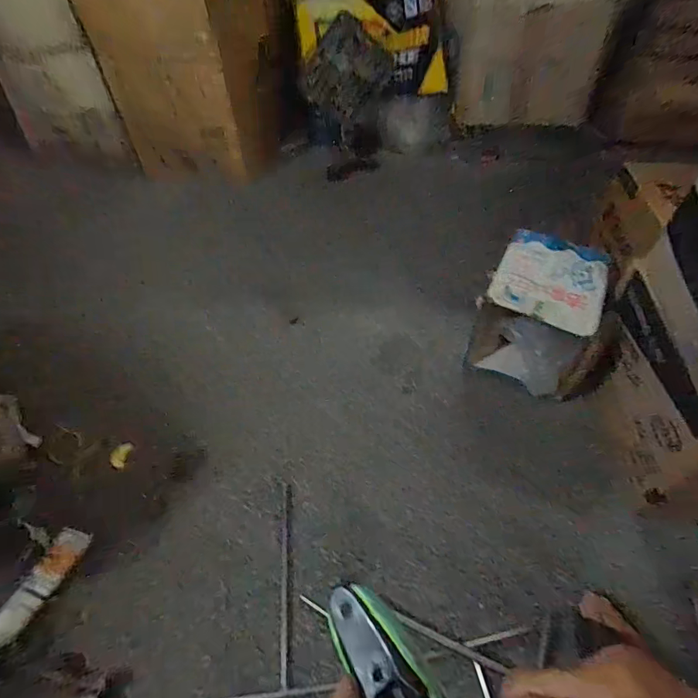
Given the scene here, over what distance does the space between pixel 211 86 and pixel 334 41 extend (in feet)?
1.40

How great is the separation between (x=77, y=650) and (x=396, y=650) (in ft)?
2.01

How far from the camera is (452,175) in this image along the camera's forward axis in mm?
1606

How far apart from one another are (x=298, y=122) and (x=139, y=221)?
0.68 meters

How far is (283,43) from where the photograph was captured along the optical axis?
136.8 cm

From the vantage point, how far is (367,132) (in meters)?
1.50

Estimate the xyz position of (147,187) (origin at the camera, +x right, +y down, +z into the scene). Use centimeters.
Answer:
(-72.1, -57.6, 148.7)

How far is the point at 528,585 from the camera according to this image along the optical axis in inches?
25.65

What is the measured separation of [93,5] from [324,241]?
3.238 ft

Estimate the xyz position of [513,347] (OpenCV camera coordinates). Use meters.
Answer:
(0.329, -0.002, 0.831)

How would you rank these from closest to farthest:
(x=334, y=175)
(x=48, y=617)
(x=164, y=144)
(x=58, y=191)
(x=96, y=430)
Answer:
(x=48, y=617) → (x=96, y=430) → (x=58, y=191) → (x=164, y=144) → (x=334, y=175)

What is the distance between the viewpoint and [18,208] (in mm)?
1181

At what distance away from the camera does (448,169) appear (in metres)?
1.61

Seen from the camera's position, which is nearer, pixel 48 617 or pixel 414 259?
pixel 48 617

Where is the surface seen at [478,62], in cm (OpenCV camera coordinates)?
(43.2, -95.8, 139.2)

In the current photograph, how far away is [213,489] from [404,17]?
1490 mm

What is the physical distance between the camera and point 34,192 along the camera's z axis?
3.976 ft

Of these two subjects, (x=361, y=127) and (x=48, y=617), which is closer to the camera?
(x=48, y=617)

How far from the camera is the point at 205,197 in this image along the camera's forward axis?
5.094 feet

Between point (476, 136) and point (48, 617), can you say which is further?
point (476, 136)

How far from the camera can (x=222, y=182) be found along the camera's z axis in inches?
61.73

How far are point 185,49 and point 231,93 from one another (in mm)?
202

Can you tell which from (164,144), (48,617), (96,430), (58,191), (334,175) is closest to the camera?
(48,617)
